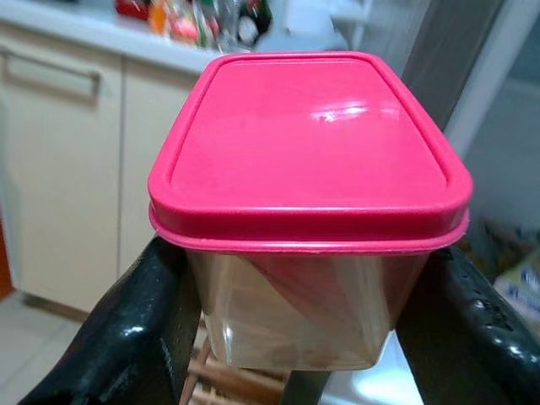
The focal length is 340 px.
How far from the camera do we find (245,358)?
0.10 meters

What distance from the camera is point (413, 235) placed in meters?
0.06

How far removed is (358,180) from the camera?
6.6 cm

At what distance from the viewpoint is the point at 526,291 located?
238mm

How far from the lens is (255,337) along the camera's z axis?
9.3 cm

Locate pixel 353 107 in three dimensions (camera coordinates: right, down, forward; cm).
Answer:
(2.2, -2.4, 9.1)

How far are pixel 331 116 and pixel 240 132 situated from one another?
0.02 meters

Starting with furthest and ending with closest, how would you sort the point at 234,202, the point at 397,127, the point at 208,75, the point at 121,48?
the point at 121,48, the point at 208,75, the point at 397,127, the point at 234,202

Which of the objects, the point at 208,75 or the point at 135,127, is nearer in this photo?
the point at 208,75

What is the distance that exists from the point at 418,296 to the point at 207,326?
0.06 metres

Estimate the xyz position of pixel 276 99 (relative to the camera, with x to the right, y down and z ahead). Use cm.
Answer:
(0.2, -2.8, 9.7)

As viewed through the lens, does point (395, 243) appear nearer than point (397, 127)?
Yes

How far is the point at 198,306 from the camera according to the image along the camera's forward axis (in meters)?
0.09

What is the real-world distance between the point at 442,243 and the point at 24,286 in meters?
1.09

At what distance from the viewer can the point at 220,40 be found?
0.63 meters

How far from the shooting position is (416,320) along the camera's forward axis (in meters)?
0.08

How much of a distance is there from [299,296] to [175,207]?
3.7 cm

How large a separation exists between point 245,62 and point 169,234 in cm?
7.8

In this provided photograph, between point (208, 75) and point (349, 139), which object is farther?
point (208, 75)

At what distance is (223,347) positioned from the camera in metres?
0.10

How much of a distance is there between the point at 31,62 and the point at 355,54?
72.9 cm

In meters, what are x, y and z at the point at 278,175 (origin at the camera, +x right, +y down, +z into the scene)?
(0.002, -0.004, 0.068)

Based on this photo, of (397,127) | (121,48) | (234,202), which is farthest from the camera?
(121,48)
